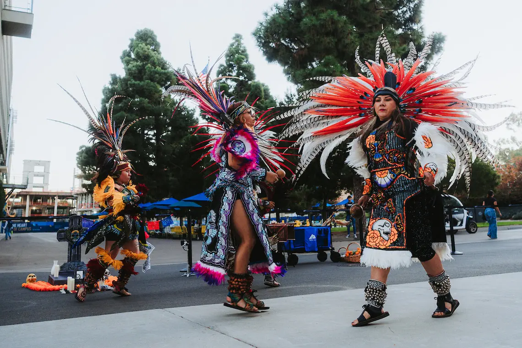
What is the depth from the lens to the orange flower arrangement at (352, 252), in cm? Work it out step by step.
Opposite edges: (345, 253), (361, 251)
Physical size across the view: about 31.6 cm
Apparent size = sqrt((361 - 345)^2 + (253 - 251)^2) = 16 px
Focal length: about 440 px
Distance from the camera = focal length * physical size / apparent size = 440 * 31.6 / 16 = 869.0 cm
